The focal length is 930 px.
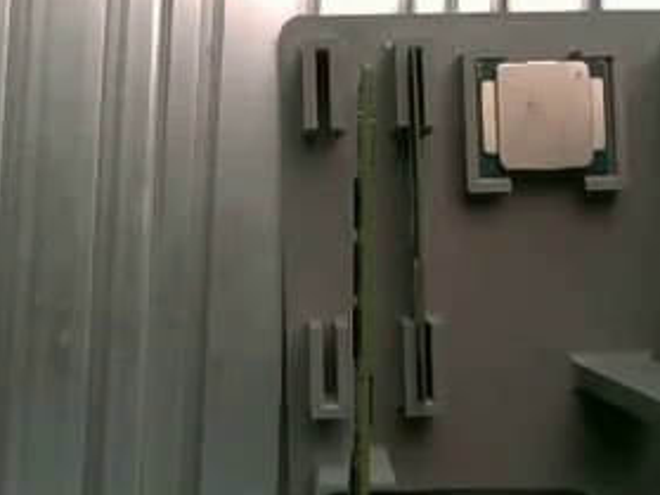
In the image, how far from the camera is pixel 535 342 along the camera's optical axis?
381mm

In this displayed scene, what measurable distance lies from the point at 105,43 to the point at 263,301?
12.5 centimetres

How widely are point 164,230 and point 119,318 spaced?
4.0 cm

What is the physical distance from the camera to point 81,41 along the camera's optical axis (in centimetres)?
38.1

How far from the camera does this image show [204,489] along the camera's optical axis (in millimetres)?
382

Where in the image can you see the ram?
(363,323)

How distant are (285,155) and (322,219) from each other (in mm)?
30

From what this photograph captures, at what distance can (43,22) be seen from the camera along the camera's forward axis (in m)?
0.380

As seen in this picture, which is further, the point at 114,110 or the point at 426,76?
the point at 114,110

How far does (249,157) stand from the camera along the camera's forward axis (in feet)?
1.253

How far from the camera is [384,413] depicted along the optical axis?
376mm

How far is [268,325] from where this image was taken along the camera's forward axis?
38.2 centimetres

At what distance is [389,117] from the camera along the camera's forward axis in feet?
1.233

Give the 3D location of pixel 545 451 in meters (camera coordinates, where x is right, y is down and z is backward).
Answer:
(0.086, 0.081, -0.381)

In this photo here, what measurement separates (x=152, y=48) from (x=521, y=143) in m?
0.156

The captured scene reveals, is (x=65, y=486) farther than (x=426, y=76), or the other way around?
(x=65, y=486)

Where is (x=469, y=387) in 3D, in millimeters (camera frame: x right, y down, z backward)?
(56, 56, -379)
